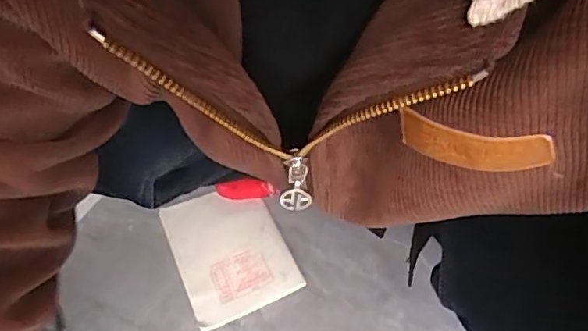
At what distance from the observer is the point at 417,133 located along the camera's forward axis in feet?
0.675

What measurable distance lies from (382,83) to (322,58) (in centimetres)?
4.0

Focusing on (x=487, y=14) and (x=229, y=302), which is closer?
(x=487, y=14)

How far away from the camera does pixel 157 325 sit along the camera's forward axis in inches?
24.69

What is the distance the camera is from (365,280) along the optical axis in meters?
0.653

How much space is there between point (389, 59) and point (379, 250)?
0.531 meters

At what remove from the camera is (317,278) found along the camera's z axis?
659 mm

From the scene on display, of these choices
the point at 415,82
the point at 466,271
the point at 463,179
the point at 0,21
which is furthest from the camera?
the point at 466,271

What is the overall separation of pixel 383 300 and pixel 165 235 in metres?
0.286

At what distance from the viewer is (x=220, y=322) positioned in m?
0.630

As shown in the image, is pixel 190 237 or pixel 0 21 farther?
pixel 190 237

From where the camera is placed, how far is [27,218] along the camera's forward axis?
35.8 cm

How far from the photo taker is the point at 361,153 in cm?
25.5

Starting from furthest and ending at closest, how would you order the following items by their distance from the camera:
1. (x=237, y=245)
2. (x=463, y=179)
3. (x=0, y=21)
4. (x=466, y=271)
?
1. (x=237, y=245)
2. (x=466, y=271)
3. (x=0, y=21)
4. (x=463, y=179)

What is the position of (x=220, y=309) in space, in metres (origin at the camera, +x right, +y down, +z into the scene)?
(-0.084, 0.166, 0.639)

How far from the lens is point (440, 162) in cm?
20.4

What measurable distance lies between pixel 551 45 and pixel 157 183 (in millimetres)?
375

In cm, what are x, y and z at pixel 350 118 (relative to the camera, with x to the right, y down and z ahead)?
(2.0, -1.7, 19.9)

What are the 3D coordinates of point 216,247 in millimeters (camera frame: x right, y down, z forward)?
(-96, 102, 694)

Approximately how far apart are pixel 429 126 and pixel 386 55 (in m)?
0.033

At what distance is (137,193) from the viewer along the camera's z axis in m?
0.463

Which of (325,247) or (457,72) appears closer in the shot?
(457,72)

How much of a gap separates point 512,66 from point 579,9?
25 mm
